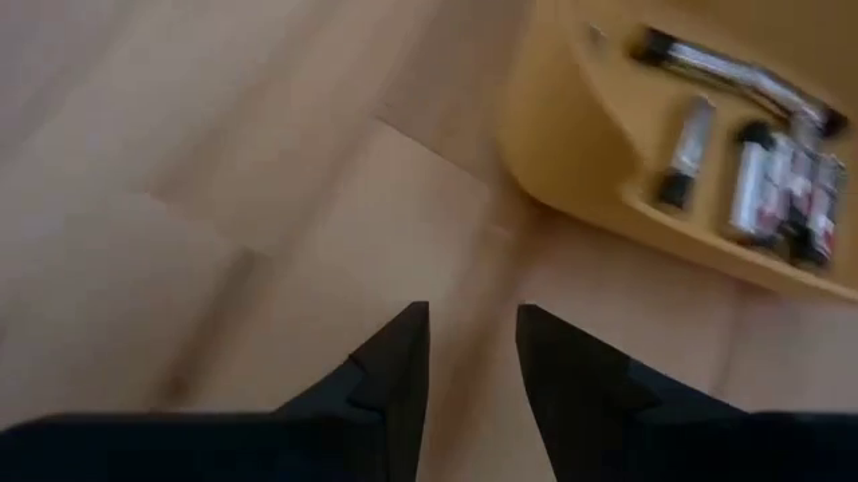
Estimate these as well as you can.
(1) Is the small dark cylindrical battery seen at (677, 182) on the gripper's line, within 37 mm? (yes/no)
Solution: no
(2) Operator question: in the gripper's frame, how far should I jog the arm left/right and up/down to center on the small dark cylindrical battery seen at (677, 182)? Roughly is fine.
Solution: 66 mm to the right and 28 mm up
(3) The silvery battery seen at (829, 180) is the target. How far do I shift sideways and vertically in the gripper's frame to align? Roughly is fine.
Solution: 123 mm to the right and 27 mm up
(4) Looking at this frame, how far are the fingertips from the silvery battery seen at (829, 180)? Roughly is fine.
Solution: 135 mm
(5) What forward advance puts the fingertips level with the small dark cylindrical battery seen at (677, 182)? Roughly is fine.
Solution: 36 mm
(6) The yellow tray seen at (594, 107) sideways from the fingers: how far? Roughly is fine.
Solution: 23 mm to the right
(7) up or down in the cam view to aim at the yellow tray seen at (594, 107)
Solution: up
